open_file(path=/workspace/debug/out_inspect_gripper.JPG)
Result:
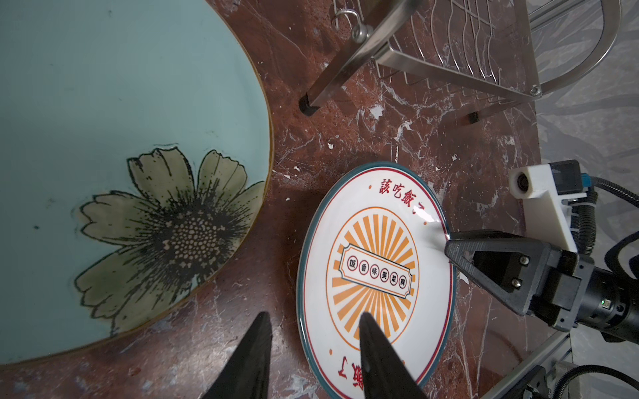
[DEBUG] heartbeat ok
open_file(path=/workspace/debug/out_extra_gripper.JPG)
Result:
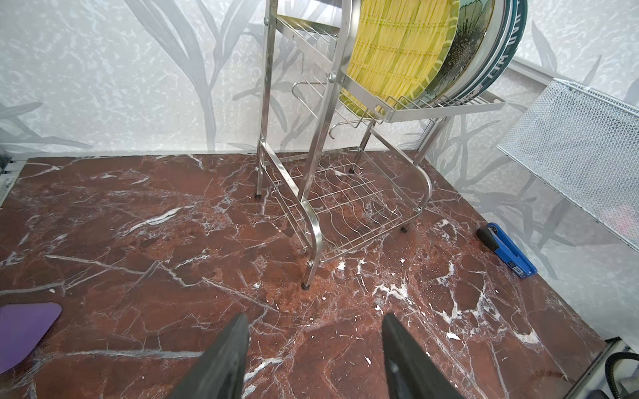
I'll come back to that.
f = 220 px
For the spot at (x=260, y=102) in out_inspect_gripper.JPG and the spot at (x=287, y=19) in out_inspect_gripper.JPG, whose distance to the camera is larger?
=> The spot at (x=287, y=19) in out_inspect_gripper.JPG.
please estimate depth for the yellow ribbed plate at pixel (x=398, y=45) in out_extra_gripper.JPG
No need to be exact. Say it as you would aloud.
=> Twelve inches.
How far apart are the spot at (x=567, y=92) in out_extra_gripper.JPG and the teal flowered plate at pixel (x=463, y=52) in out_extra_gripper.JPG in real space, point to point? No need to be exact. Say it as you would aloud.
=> Twenty inches.
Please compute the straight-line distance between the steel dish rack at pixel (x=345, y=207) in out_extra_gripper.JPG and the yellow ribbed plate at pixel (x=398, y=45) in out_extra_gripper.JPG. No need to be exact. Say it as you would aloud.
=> Fourteen inches.
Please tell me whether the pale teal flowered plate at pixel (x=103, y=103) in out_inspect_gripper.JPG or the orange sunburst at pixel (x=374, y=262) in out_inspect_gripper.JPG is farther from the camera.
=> The orange sunburst.
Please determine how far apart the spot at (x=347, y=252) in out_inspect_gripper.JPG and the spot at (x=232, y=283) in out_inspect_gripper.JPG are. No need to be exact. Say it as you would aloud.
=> Four inches.
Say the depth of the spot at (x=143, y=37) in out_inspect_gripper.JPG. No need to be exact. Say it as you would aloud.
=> Five inches.
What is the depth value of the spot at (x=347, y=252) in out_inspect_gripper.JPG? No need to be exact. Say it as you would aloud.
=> Eight inches.
